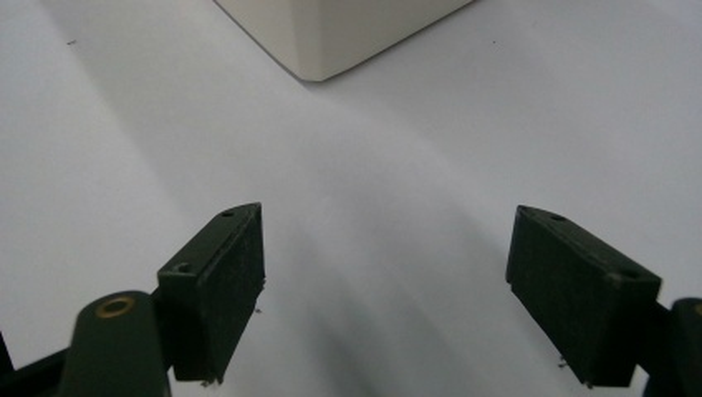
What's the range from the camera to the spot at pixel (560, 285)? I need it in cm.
7.8 cm
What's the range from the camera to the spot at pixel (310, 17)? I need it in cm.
14.4 cm
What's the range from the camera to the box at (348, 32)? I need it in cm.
16.1 cm
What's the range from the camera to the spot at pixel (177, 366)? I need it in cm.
6.8 cm
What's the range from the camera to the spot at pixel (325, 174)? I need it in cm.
16.0 cm
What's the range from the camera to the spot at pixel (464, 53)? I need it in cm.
20.1 cm
